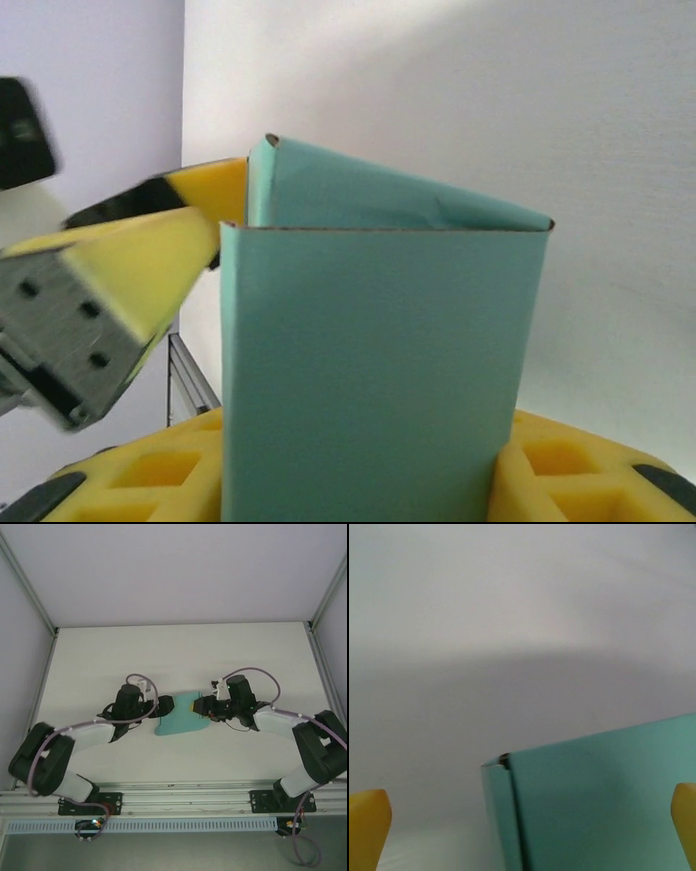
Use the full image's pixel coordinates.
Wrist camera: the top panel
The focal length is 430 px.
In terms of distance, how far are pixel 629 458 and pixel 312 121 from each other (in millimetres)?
250

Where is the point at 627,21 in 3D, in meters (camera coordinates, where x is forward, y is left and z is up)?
(0.120, -0.079, 0.068)

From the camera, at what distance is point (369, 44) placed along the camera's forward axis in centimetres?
22.1

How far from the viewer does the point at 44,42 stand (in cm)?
49.5

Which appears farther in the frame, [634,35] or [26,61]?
[26,61]

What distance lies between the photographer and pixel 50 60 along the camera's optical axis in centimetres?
50.3

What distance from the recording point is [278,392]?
57 millimetres

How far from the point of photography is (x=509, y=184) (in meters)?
0.155

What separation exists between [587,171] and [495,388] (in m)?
0.097

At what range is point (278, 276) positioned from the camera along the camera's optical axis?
54mm

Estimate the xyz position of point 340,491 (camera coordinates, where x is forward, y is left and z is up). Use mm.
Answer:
(61, 1, -33)

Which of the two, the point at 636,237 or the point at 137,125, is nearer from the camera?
the point at 636,237

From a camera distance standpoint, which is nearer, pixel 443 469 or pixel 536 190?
pixel 443 469

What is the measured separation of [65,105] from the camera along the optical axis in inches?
20.65

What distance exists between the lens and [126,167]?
584 mm

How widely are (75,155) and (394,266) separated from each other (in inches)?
24.63
